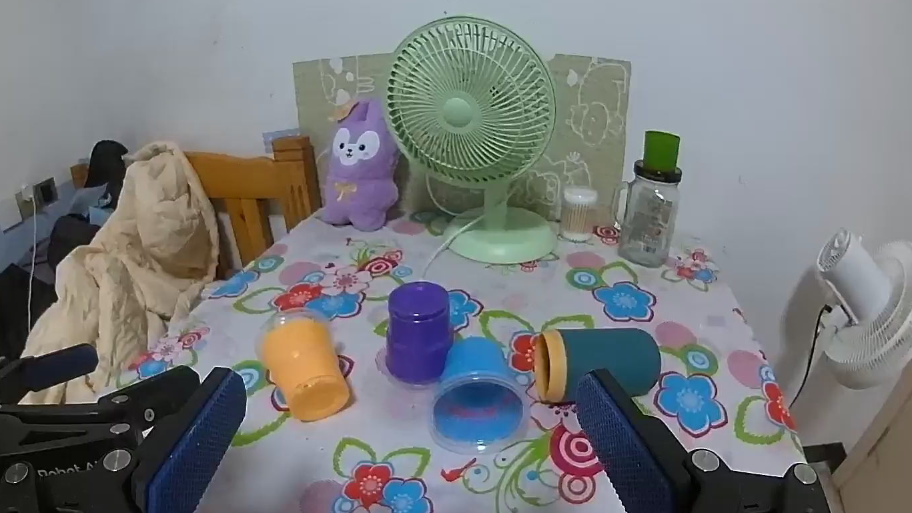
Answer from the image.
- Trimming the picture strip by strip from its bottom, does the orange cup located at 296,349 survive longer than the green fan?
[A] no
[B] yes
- A
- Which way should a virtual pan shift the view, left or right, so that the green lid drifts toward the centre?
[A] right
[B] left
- A
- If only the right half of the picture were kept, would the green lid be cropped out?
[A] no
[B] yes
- A
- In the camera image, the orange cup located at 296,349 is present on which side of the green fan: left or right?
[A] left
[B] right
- A
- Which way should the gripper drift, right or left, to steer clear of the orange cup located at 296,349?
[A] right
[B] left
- A
